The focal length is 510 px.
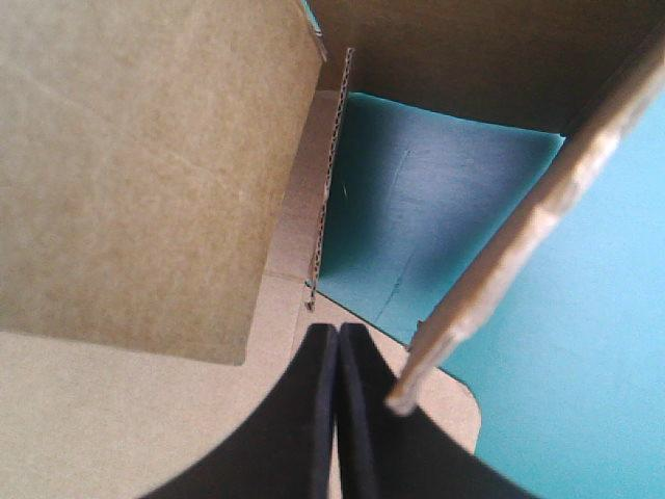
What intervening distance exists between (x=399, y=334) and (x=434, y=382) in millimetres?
28

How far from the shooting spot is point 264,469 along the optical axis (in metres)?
0.065

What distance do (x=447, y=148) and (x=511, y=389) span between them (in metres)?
0.118

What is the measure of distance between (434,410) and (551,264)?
0.289 feet

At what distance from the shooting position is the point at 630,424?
0.230 m

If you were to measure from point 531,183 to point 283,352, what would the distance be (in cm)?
14.8

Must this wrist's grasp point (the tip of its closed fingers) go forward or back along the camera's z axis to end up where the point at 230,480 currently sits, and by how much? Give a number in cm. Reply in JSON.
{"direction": "back", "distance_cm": 6.1}

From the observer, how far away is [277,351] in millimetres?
266

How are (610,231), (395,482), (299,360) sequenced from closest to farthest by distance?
(395,482) < (299,360) < (610,231)

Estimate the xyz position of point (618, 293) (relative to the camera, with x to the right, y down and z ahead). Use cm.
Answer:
(12.9, 3.1, 23.2)

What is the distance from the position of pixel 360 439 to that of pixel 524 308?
0.187m

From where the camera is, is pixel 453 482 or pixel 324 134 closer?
pixel 453 482

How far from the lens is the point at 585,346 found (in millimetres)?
234

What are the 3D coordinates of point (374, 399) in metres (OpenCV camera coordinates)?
(0.007, 0.029, 0.085)

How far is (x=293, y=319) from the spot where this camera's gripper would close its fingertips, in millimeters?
145

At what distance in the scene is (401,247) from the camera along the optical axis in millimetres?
255

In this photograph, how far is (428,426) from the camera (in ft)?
0.257

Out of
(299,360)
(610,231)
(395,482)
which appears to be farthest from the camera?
(610,231)

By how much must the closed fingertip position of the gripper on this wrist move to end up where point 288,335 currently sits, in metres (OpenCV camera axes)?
(-0.024, 0.025, 0.143)

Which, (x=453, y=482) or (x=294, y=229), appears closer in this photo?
(x=453, y=482)

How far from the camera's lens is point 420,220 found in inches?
9.96

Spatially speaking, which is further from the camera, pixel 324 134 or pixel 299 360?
pixel 324 134

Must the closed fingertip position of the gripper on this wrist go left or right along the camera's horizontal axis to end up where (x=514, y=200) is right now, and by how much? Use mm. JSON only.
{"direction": "right", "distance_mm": 85}

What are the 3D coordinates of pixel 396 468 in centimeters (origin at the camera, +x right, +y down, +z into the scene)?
(0.8, 3.1, 6.6)

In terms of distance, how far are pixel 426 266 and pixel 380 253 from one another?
0.077 ft

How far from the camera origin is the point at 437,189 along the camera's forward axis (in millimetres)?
251

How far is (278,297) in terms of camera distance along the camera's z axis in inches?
10.48
